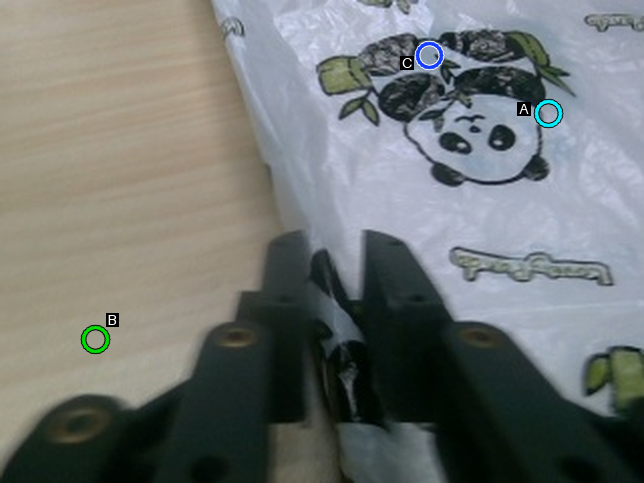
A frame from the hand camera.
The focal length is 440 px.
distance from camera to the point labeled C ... 6 inches.
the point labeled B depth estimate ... 4 inches.
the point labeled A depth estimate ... 6 inches.
